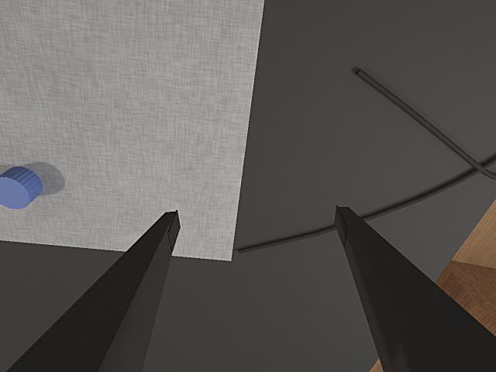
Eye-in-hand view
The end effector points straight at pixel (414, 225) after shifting 213 mm to the right and 168 mm down.
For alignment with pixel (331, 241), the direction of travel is right.
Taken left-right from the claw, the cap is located 261 mm to the left.
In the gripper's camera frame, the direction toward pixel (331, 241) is down.
